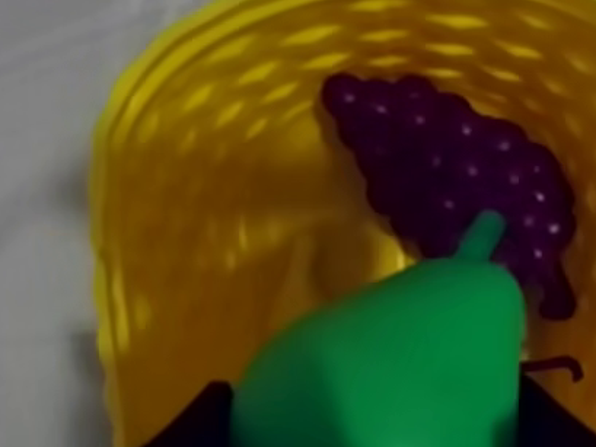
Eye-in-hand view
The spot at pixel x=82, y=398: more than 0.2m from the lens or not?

Yes

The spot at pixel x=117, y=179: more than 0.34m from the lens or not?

No

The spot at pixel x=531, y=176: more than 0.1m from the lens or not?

Yes

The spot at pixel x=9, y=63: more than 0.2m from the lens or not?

Yes

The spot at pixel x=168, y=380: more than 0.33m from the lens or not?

No

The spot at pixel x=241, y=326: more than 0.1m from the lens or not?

Yes

